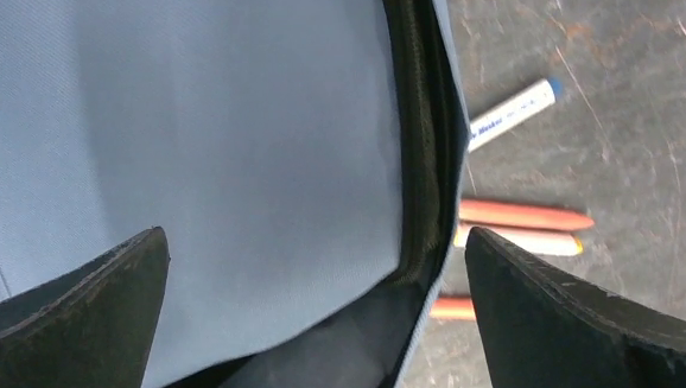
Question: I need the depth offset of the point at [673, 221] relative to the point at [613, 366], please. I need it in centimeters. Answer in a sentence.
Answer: In this image, the point at [673, 221] is behind the point at [613, 366] by roughly 28.3 centimeters.

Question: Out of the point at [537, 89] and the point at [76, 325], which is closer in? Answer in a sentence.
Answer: Looking at the point at [537, 89] and the point at [76, 325], the camera sits closer to the point at [76, 325].

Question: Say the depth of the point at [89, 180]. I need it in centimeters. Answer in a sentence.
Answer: The range from the camera to the point at [89, 180] is 19.8 centimeters.

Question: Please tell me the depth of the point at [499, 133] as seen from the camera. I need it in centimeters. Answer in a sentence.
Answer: Relative to the camera, the point at [499, 133] sits at a depth of 29.2 centimeters.

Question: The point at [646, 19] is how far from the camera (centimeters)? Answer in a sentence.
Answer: The camera sees the point at [646, 19] at a depth of 30.4 centimeters.

